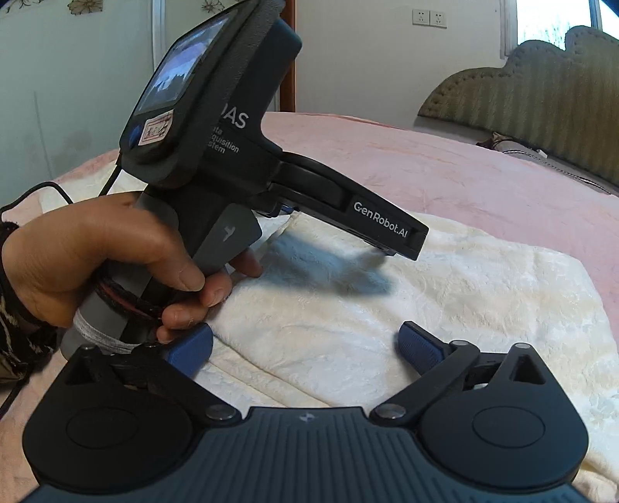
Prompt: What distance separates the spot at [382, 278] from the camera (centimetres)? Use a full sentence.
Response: The estimated depth of the spot at [382, 278] from the camera is 17.7 cm.

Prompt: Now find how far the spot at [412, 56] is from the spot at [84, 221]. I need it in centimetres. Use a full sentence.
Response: The estimated distance from the spot at [412, 56] to the spot at [84, 221] is 157.0 cm.

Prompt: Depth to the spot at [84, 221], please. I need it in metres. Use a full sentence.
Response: From the viewpoint of this photo, the spot at [84, 221] is 0.090 m away.

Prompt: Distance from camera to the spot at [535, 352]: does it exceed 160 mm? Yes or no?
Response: No.

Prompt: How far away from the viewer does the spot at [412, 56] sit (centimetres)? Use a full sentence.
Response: The distance between the lens and the spot at [412, 56] is 112.2 cm.

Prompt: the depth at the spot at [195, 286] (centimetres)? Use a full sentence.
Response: The camera is separated from the spot at [195, 286] by 12.1 cm.

